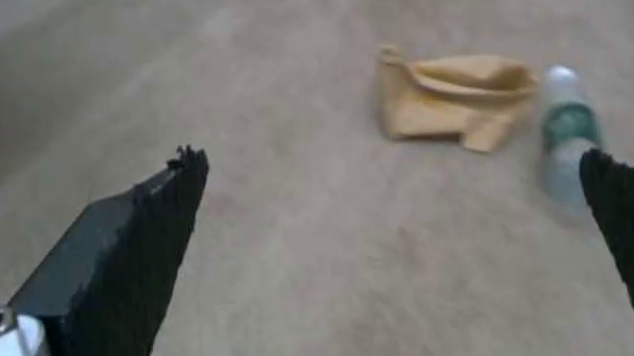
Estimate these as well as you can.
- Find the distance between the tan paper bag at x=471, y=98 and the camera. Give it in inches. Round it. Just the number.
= 21
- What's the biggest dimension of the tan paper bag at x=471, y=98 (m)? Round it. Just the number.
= 0.18
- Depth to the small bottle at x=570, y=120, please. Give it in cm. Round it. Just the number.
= 48
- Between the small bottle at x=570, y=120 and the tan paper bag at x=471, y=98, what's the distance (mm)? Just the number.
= 107
